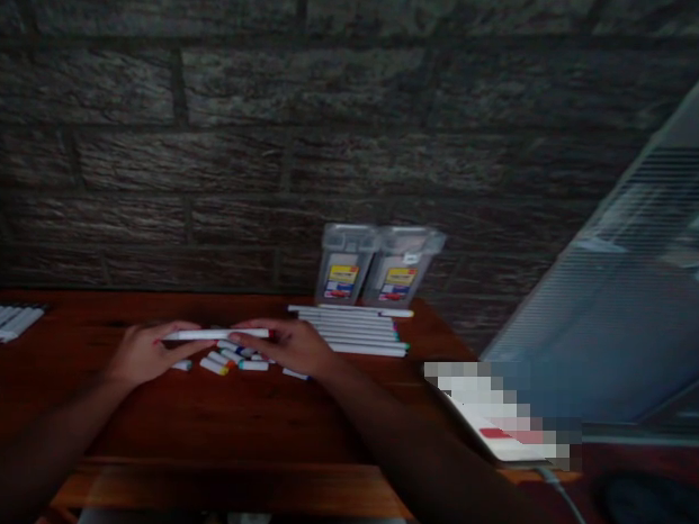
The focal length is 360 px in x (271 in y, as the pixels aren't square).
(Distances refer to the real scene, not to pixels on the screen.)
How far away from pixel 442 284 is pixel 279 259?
297 millimetres

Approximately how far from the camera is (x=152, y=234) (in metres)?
0.546

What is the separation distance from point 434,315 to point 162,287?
1.536 ft

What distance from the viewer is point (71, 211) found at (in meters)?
0.491

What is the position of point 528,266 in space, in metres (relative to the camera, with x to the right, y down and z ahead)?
(0.282, 0.020, 0.730)

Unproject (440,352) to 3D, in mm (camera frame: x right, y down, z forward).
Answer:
(121, 167, 530)

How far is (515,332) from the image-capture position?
1474 mm

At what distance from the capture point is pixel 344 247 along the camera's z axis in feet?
1.807

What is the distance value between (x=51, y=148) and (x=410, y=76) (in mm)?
473

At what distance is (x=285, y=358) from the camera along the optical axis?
1.234 ft

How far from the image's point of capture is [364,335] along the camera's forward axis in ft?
1.710

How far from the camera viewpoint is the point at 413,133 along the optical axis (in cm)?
56.8

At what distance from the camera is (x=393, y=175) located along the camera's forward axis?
59.2 centimetres

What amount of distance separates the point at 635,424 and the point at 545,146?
1.207 metres

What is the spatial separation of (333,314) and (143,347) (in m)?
0.310

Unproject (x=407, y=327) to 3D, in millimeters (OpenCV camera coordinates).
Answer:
(82, 130, 568)

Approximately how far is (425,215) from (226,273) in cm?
33.5

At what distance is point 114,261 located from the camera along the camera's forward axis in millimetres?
550
